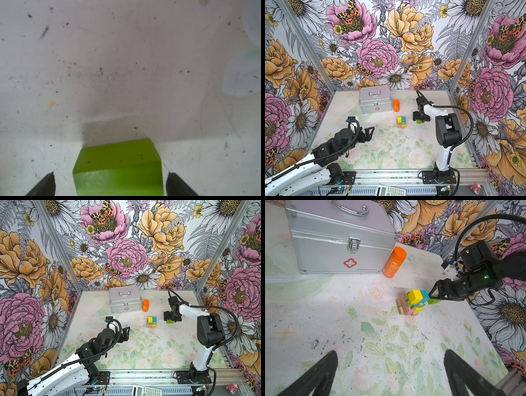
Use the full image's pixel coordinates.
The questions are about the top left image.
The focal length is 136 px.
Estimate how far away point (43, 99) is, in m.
0.11
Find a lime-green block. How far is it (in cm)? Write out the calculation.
Location: (118, 172)
Edge pixels: (74, 179), (161, 166)
Apparent span = √((161 - 74)² + (179 - 166)²) = 88 px
Real span ≈ 5.9 cm
Depth = focal length · real span / apparent span = 136 · 5.9 / 88 = 9.1 cm
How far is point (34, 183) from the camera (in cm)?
12.8
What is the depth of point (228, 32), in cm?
10.1
